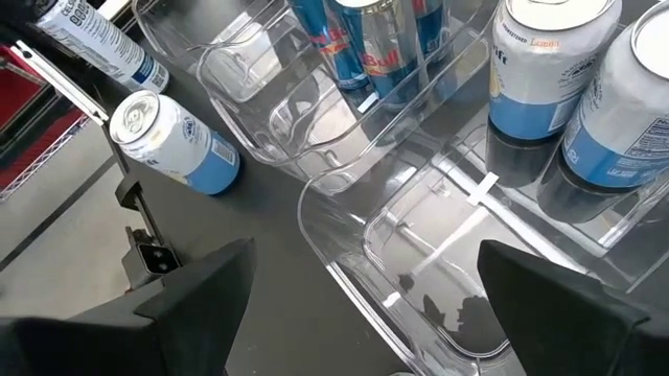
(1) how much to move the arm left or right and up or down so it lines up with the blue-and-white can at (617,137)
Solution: Shift 15.5 cm right and 1.5 cm up.
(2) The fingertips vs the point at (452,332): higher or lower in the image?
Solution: The fingertips are higher in the image.
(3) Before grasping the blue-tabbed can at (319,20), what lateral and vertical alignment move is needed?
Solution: Go 2.5 cm left and 8.9 cm up.
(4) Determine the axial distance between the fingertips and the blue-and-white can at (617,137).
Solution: The blue-and-white can at (617,137): 10.1 cm.
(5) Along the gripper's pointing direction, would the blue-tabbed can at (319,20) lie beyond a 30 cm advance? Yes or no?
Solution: no
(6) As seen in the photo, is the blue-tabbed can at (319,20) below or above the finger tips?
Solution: In the photo, the blue-tabbed can at (319,20) is above the finger tips.
